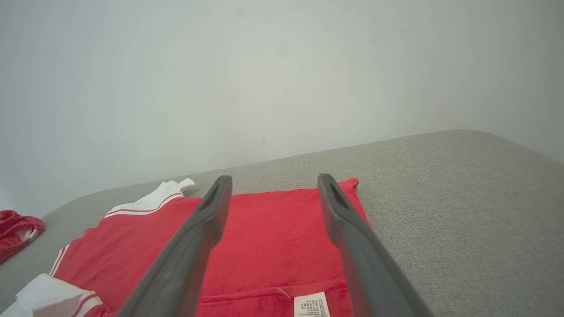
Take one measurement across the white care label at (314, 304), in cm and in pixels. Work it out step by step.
Real span ≈ 2.7 cm
Opposite edges: (294, 304), (327, 304)
Span in the image = 327 − 294 = 33 px
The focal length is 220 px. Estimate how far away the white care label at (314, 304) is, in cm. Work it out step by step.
Depth = focal length × real span / span in the image = 220 × 2.7 / 33 = 18.0 cm
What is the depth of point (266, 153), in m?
0.647
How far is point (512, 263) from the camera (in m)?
0.174
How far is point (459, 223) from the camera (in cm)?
21.9
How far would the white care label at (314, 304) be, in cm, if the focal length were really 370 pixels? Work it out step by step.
Depth = focal length × real span / span in the image = 370 × 2.7 / 33 = 30.3 cm
